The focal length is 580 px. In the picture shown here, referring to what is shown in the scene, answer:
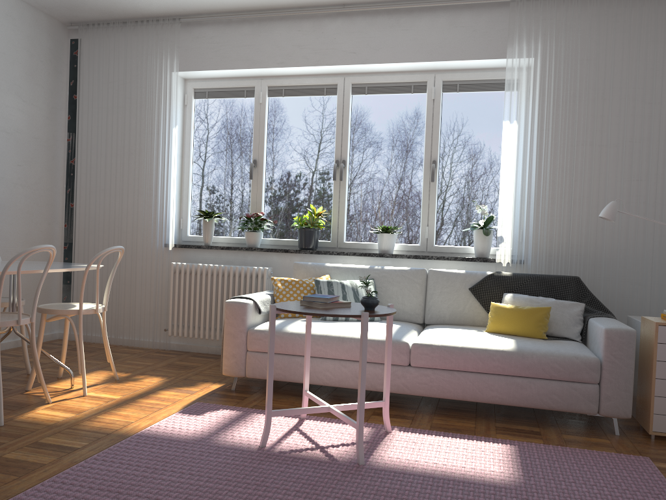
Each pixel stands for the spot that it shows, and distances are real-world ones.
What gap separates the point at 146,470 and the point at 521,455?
5.67 feet

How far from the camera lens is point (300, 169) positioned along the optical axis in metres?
5.06

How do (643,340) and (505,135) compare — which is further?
(505,135)

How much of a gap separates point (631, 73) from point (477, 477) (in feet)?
10.3

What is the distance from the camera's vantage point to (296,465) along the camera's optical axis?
8.30ft

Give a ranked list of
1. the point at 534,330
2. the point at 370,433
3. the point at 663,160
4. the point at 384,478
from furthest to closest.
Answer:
the point at 663,160 → the point at 534,330 → the point at 370,433 → the point at 384,478

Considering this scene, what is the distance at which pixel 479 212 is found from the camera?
4.58m

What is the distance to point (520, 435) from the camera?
312 cm

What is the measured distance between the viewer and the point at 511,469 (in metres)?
2.58

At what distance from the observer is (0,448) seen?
260cm

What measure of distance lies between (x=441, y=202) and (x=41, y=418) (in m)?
3.24

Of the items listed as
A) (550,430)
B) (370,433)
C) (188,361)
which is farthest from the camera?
(188,361)

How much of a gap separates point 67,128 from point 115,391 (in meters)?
2.89

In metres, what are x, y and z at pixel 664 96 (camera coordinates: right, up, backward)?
(2.31, 1.14, -4.02)

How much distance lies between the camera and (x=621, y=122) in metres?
4.09

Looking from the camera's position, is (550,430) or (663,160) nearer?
(550,430)

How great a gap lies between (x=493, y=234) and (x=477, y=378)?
165 cm

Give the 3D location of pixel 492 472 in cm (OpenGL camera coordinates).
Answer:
(70, -93, -254)

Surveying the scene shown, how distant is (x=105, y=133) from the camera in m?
5.18

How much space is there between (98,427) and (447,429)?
6.06 ft

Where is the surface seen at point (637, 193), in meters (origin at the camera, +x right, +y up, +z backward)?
(2.14, 0.47, -4.06)

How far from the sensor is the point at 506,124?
14.1 ft

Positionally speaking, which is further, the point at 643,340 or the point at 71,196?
the point at 71,196
